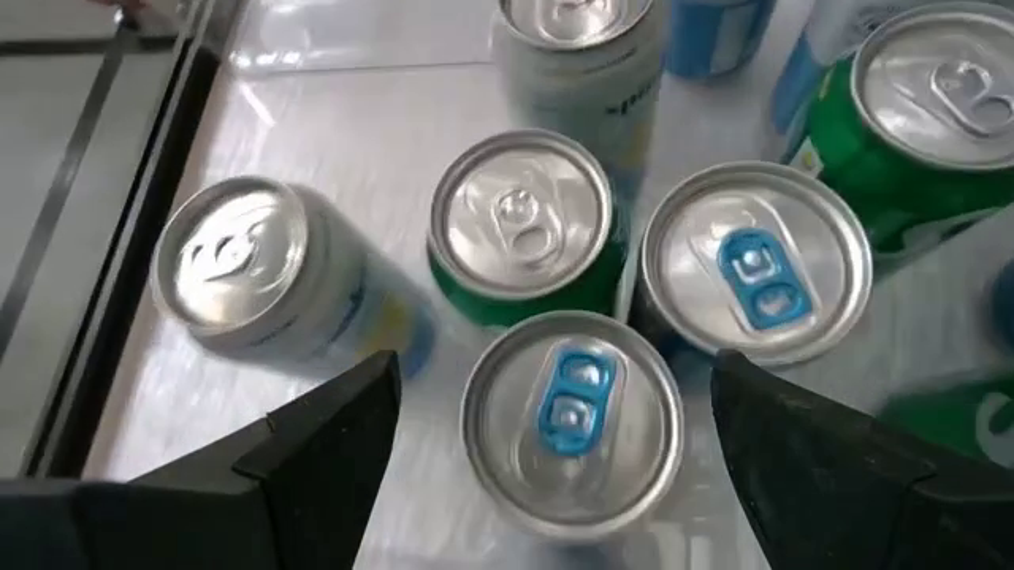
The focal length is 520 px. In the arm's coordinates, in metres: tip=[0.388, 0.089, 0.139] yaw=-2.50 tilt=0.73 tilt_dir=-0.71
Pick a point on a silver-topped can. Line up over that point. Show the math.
Silver-topped can: pixel (572, 410)
Going straight down, the gripper lands at: (564, 390)
Error right in the picture ~ 0.001 m
Error up in the picture ~ -0.005 m
Picture right, in the arm's axes = (cos(yaw), sin(yaw)) = (cos(-2.50), sin(-2.50)) = (-0.801, -0.598)
Picture up, in the arm's axes = (-sin(yaw), cos(yaw)) = (0.598, -0.801)
Move = error right * picture right + error up * picture up = 0.001 * (-0.801, -0.598) + (-0.005) * (0.598, -0.801) = (-0.004, 0.003) m
Goal = tip + move = (0.388, 0.089) + (-0.004, 0.003) = (0.384, 0.092) m
Distance to move = sqrt((-0.004)**2 + 0.003**2) = 0.005 m
Lined up before moving (within 0.02 m)? 0.005 < 0.02, so yes
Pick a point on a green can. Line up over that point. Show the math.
Green can: pixel (526, 243)
Going straight down, the gripper lands at: (564, 390)
Error right in the picture ~ -0.010 m
Error up in the picture ~ 0.045 m
Picture right, in the arm's axes = (cos(yaw), sin(yaw)) = (cos(-2.50), sin(-2.50)) = (-0.801, -0.598)
Picture up, in the arm's axes = (-sin(yaw), cos(yaw)) = (0.598, -0.801)
Move = error right * picture right + error up * picture up = -0.010 * (-0.801, -0.598) + 0.045 * (0.598, -0.801) = (0.035, -0.030) m
Goal = tip + move = (0.388, 0.089) + (0.035, -0.030) = (0.423, 0.059) m
Distance to move = sqrt(0.035**2 + (-0.030)**2) = 0.046 m
Lined up before moving (within 0.02 m)? 0.046 >= 0.02, so no
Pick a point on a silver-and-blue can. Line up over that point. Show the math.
Silver-and-blue can: pixel (720, 26)
Going straight down, the gripper lands at: (564, 390)
Error right in the picture ~ 0.075 m
Error up in the picture ~ 0.189 m
Picture right, in the arm's axes = (cos(yaw), sin(yaw)) = (cos(-2.50), sin(-2.50)) = (-0.801, -0.598)
Picture up, in the arm's axes = (-sin(yaw), cos(yaw)) = (0.598, -0.801)
Move = error right * picture right + error up * picture up = 0.075 * (-0.801, -0.598) + 0.189 * (0.598, -0.801) = (0.053, -0.196) m
Goal = tip + move = (0.388, 0.089) + (0.053, -0.196) = (0.441, -0.107) m
Distance to move = sqrt(0.053**2 + (-0.196)**2) = 0.203 m
Lined up before moving (within 0.02 m)? 0.203 >= 0.02, so no
